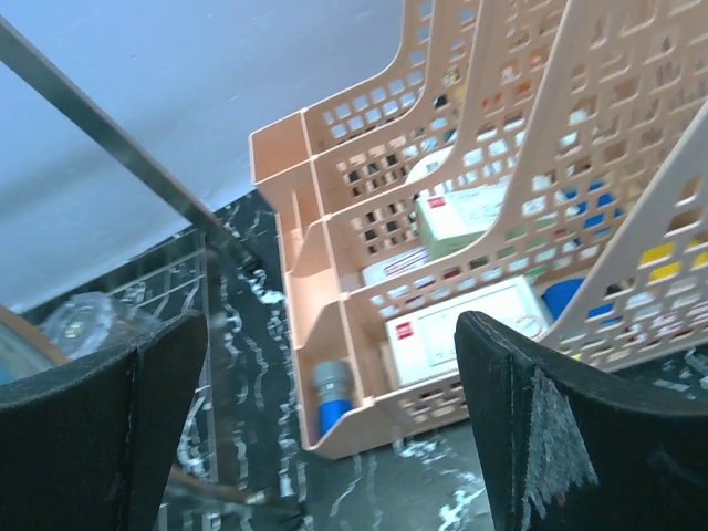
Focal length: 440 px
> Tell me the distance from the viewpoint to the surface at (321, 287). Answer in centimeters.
Approximately 40.3 cm.
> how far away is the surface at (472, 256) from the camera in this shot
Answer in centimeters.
Approximately 30.2 cm.
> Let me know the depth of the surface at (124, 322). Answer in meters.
Approximately 0.332 m.
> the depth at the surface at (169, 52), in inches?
Approximately 17.4 in.
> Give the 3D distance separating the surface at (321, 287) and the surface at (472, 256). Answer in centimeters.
Approximately 15.3 cm.
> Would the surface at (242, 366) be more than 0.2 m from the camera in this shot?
Yes.
